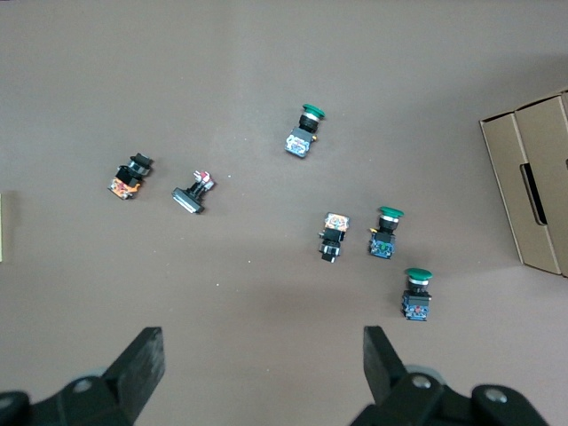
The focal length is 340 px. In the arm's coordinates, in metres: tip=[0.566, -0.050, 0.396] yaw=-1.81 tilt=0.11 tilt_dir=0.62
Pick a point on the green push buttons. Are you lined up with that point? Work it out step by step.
Green push buttons: pixel (386, 233)
Spot straight below the gripper: (298, 239)
Error right in the image: about 0.138 m
Error up in the image: about 0.011 m
Image right, in the arm's axes = (cos(yaw), sin(yaw)) = (cos(-1.81), sin(-1.81)) = (-0.237, -0.972)
Image up, in the arm's axes = (-sin(yaw), cos(yaw)) = (0.972, -0.237)
Move = error right * image right + error up * image up = 0.138 * (-0.237, -0.972) + 0.011 * (0.972, -0.237) = (-0.022, -0.137) m
Goal = tip + move = (0.566, -0.050) + (-0.022, -0.137) = (0.544, -0.187) m
Length of the move = sqrt((-0.022)^2 + (-0.137)^2) = 0.139 m
Lined up (within 0.02 m)? 0.139 >= 0.02, so no
